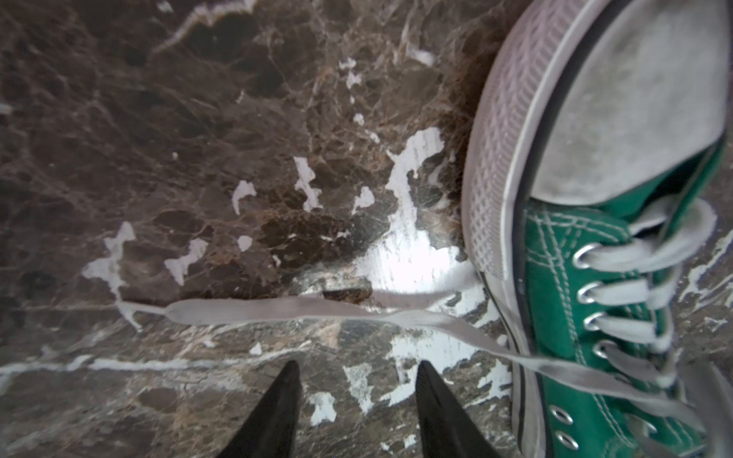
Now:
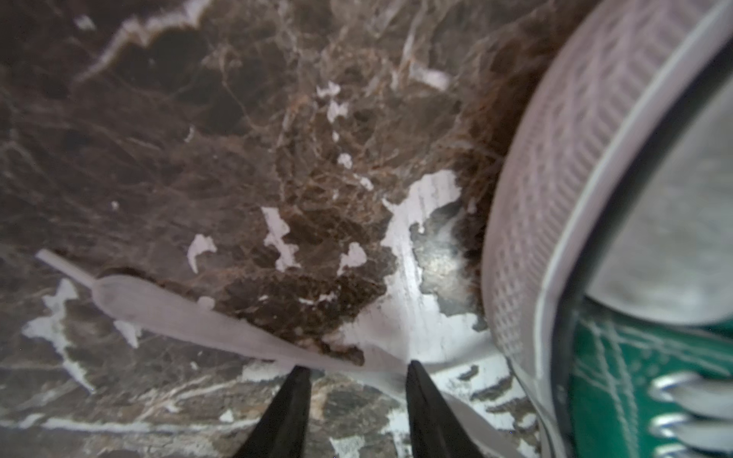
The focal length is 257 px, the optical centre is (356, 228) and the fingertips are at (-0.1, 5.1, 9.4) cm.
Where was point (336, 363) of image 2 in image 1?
[349, 295]
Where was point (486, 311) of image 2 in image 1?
[466, 238]
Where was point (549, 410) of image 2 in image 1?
[514, 309]
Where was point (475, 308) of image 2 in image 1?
[457, 242]
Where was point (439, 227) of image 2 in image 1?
[428, 173]
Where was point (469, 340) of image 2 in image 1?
[453, 270]
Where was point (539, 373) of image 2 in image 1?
[505, 273]
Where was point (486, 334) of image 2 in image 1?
[466, 264]
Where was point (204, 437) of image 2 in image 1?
[235, 371]
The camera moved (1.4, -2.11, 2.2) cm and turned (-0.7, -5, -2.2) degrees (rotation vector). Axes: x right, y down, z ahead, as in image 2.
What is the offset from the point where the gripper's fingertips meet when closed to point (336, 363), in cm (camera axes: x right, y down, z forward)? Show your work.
Match in image 1: (349, 295)
Lens distortion: small
Corrected for the turn = (349, 295) rotated by (0.7, 5, 2.2) degrees = (369, 292)
Shift in y = 292 - 363 = -71 px
Pixels from centre = 292 - 228 = 64 px
Depth = (focal length · move down - pixels from centre · move ahead) / shift = (257 · (-2.11) - 64 · 2.2) / (-71) = (-542.27 - 140.8) / (-71) = -683.07 / (-71) = 9.6 cm
Right of the camera ≈ -0.7 cm
Down from the camera ≈ 4.7 cm
Offset = (right, down, depth) - fingertips = (-0.7, 4.7, 9.6) - (-0.1, 5.1, 9.4) = (-0.6, -0.4, 0.2) cm
Between the fingers? yes
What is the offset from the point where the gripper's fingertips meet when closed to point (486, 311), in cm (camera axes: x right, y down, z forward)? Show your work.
Match in image 1: (466, 238)
Lens distortion: small
Corrected for the turn = (466, 238) rotated by (0.7, 5, 2.2) degrees = (493, 240)
Shift in y = 240 - 311 = -71 px
Pixels from centre = 240 - 228 = 12 px
Depth = (focal length · move down - pixels from centre · move ahead) / shift = (257 · (-2.11) - 12 · 2.2) / (-71) = (-542.27 - 26.4) / (-71) = -568.67 / (-71) = 8.0 cm
Right of the camera ≈ 4.1 cm
Down from the camera ≈ 2.4 cm
Offset = (right, down, depth) - fingertips = (4.1, 2.4, 8.0) - (-0.1, 5.1, 9.4) = (4.2, -2.7, -1.4) cm
Between the fingers? no
